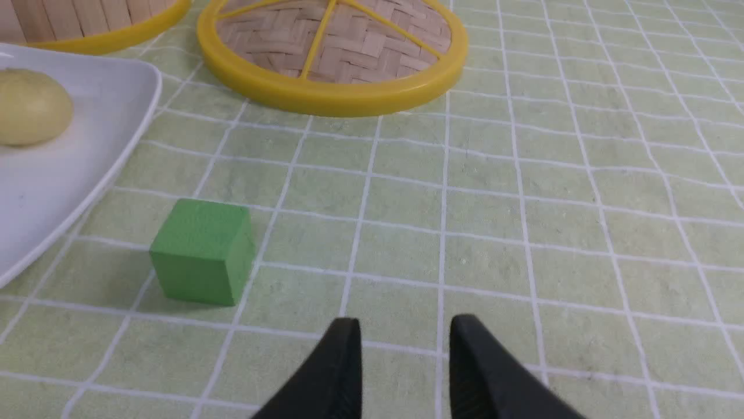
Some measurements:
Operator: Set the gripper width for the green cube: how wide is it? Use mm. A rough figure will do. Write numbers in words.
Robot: Fifty millimetres
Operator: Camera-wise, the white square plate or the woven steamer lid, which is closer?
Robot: The white square plate
